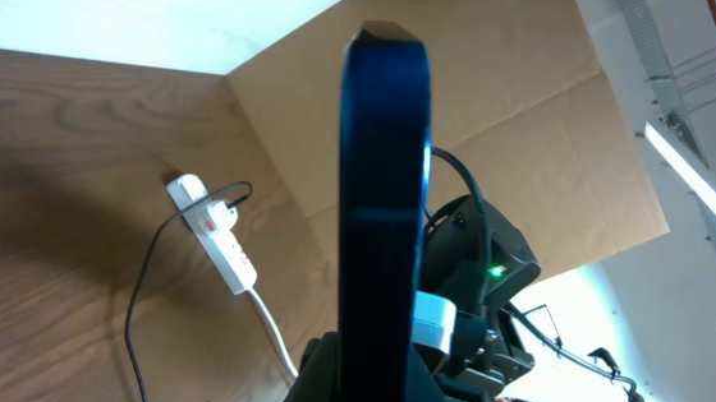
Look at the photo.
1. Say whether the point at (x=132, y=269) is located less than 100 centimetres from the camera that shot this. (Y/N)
Y.
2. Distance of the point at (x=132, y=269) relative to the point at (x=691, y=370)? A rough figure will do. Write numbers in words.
Four hundred fifty-six centimetres.
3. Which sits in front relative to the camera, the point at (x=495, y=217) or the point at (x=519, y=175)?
The point at (x=495, y=217).
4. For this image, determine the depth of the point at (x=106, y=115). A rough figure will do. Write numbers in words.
Fifty-nine centimetres.
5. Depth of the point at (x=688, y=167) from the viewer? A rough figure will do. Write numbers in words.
Two hundred seventy centimetres.
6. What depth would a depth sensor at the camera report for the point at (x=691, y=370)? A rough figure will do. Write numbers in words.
Three hundred forty-seven centimetres.
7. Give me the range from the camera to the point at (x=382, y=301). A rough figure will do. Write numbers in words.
Six centimetres.
